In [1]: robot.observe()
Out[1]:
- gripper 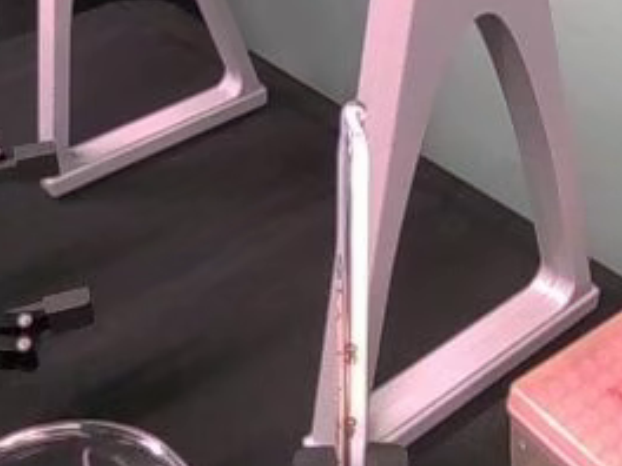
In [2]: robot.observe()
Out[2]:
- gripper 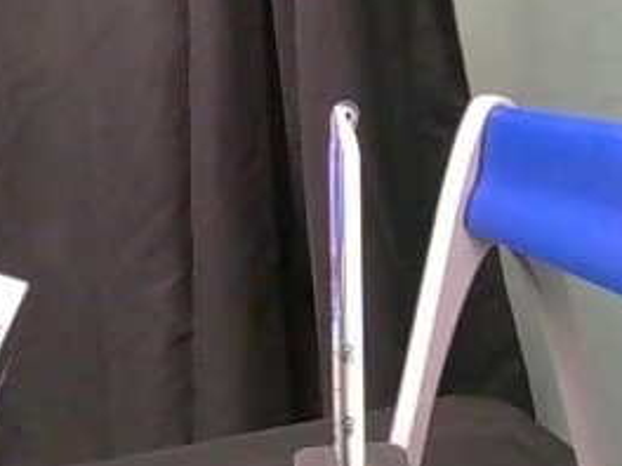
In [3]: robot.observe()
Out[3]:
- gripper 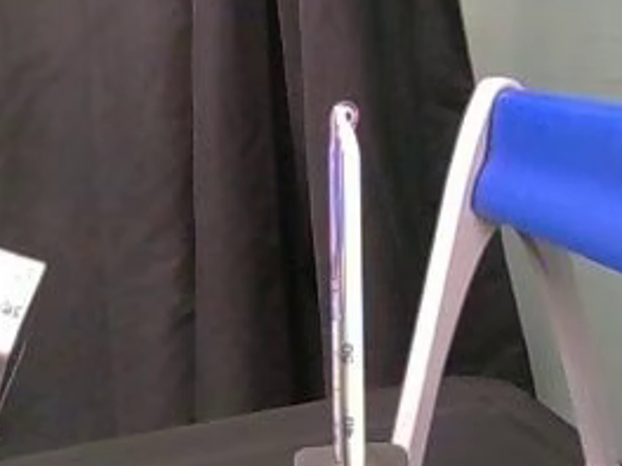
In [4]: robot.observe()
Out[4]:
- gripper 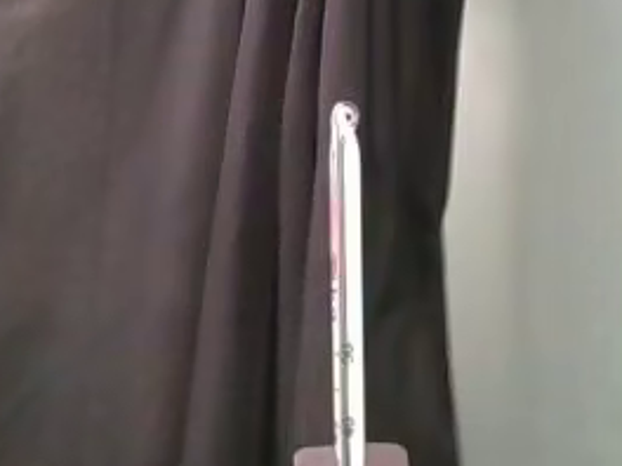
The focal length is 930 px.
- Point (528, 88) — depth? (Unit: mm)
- 1269 millimetres
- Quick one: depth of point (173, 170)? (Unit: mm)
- 1216 millimetres
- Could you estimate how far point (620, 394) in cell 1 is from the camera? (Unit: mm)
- 363 millimetres
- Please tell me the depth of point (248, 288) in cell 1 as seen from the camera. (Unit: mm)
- 505 millimetres
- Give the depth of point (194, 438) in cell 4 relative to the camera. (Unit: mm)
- 1104 millimetres
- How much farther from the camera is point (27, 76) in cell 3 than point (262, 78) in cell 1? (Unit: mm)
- 488 millimetres
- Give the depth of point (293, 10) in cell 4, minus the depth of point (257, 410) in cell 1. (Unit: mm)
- 686 millimetres
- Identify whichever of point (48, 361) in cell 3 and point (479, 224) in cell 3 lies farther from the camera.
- point (48, 361) in cell 3
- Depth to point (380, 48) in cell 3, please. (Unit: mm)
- 954 millimetres
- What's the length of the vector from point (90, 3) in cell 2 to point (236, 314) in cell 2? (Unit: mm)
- 430 millimetres
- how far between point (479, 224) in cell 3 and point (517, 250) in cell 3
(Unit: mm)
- 619 millimetres
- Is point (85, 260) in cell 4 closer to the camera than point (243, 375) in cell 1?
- no
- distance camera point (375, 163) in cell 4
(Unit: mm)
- 1048 millimetres
